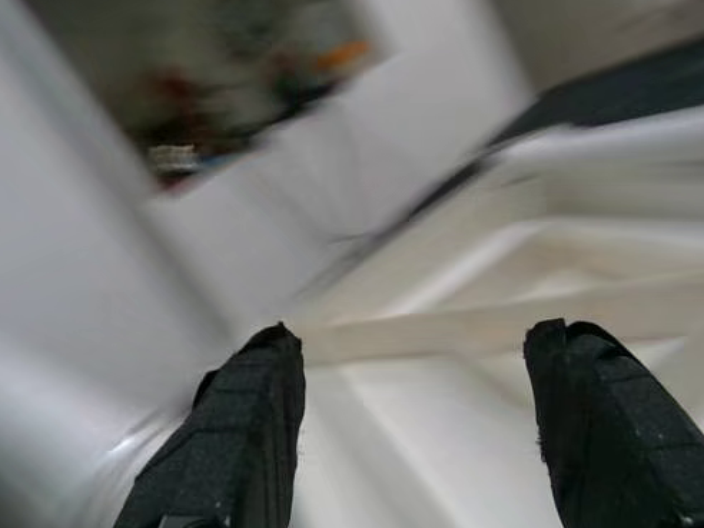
Q1. Pick the nearer of the spot at (405, 259) and the spot at (432, 521).
(a) the spot at (405, 259)
(b) the spot at (432, 521)
A1. (b)

Q2. Is the spot at (574, 391) farther from the camera than the spot at (371, 454), or is it the other way around?
(a) the spot at (574, 391)
(b) the spot at (371, 454)
A2. (b)

Q3. Say the depth of the spot at (242, 412).
(a) 0.9 inches
(b) 1.6 inches
(c) 2.8 inches
A3. (c)

Q4. Distance of the spot at (432, 521) relative to the spot at (215, 429)?
(a) 4.3 inches
(b) 7.0 inches
A4. (b)

Q5. Need depth of the spot at (215, 429) from the camera.
(a) 1.3 inches
(b) 0.7 inches
(c) 2.7 inches
(d) 5.5 inches
A5. (c)

Q6. More than 1 inch between the camera and the spot at (575, 351)?
(a) No
(b) Yes
A6. (b)

